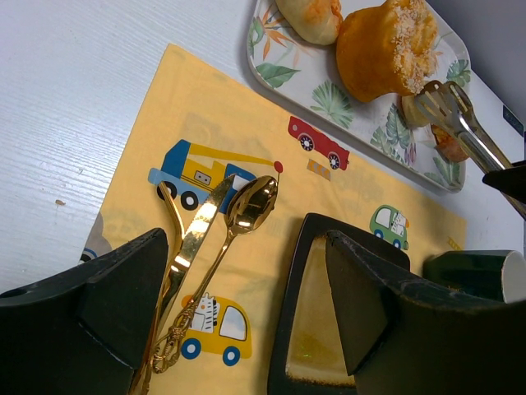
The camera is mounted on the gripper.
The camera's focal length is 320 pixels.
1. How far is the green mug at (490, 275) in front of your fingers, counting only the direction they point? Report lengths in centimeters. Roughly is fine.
Approx. 10 cm.
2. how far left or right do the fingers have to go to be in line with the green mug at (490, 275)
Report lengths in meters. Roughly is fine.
0.30 m right or so.
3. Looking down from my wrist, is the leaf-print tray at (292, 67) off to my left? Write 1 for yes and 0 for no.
0
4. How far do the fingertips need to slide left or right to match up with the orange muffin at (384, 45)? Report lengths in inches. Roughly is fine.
It comes to 6 in right.
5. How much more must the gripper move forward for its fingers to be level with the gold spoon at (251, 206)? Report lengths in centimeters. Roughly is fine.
The gold spoon at (251, 206): 11 cm.
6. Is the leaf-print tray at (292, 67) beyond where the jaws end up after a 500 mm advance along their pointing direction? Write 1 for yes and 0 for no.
0
